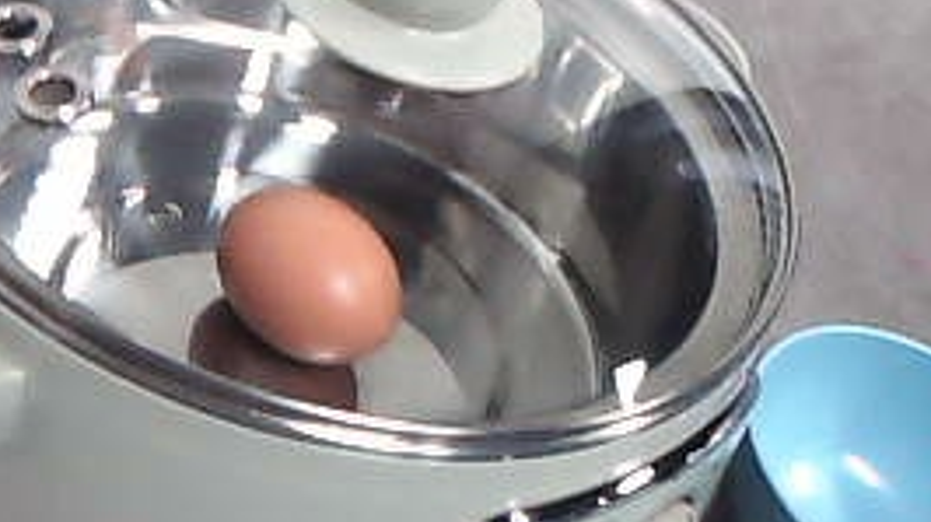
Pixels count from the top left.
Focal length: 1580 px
The egg at pixel (309, 275) appears at a camera distance of 42.8 cm.
The egg at pixel (309, 275) has a width of 5.4 cm.
